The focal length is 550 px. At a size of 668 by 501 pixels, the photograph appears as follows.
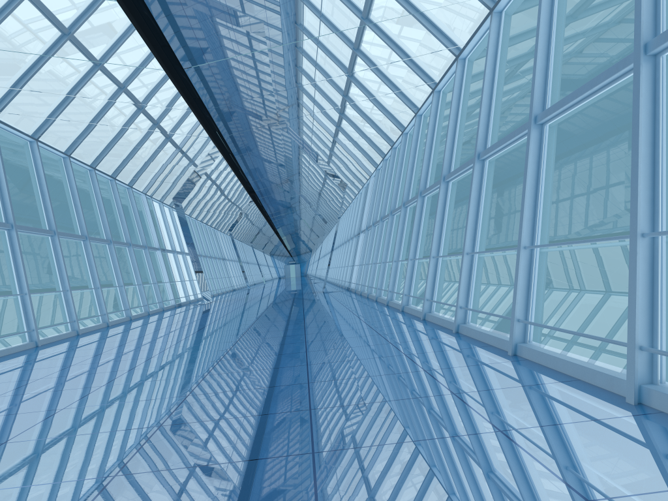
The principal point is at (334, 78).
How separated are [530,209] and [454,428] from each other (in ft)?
9.52

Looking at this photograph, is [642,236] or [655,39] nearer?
[642,236]

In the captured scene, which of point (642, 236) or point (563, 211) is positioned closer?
point (642, 236)

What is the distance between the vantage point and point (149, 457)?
3.06 meters

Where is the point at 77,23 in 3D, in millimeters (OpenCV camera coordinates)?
(-2832, -602, 6093)

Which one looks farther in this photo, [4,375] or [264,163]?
[264,163]

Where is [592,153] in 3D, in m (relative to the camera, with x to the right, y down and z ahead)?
(16.42, 4.79, 35.15)

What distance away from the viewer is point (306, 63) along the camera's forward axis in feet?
27.7

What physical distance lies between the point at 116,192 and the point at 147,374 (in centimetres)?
1418

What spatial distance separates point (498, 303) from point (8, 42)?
22.5 m

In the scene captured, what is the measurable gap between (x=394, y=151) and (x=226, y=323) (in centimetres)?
816

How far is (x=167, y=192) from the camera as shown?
835 inches

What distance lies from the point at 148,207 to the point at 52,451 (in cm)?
2051

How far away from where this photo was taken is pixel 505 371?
445 centimetres

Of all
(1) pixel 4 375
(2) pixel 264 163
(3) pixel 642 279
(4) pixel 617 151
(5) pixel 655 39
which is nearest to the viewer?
(3) pixel 642 279

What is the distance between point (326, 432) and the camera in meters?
3.24

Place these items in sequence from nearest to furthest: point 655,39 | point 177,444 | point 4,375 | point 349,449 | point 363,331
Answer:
point 349,449 < point 177,444 < point 655,39 < point 4,375 < point 363,331

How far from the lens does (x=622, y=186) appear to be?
35.2m

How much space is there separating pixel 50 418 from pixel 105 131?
26.0 feet

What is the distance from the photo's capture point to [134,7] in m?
5.88

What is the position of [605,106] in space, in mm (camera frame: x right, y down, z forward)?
(18809, 1957, 38235)

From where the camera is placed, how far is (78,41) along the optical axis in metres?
6.61

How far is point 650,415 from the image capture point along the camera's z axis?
3002mm
